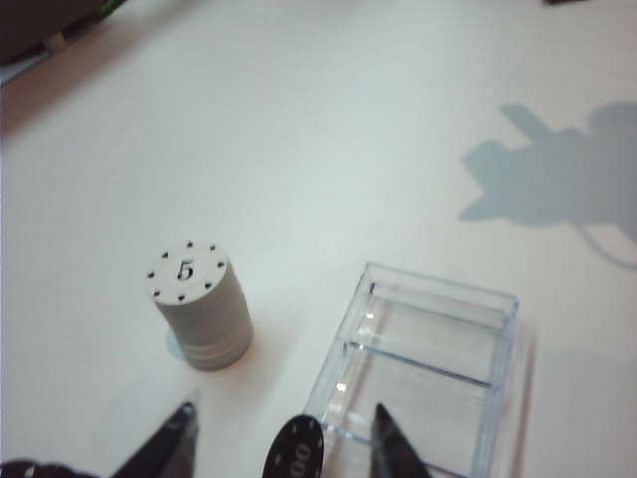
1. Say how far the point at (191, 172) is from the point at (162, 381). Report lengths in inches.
Around 6.8 inches.
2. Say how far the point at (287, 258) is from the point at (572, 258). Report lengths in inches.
Around 6.4 inches.
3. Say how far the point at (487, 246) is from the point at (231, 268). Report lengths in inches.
Around 5.9 inches.
